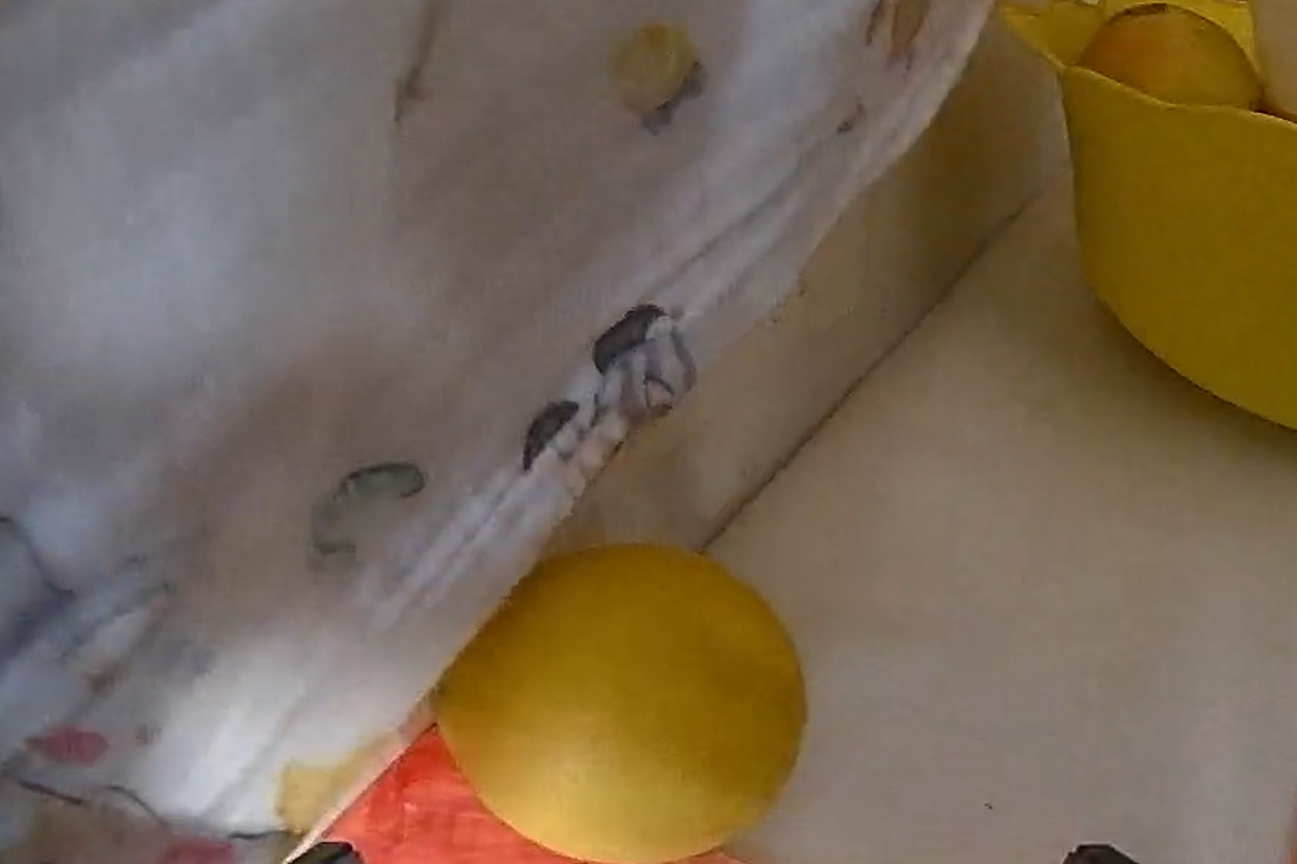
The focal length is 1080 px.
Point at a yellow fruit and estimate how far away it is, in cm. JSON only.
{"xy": [627, 709], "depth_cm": 16.2}
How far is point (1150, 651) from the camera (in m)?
0.215
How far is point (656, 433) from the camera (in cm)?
22.2
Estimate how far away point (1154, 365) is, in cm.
29.5
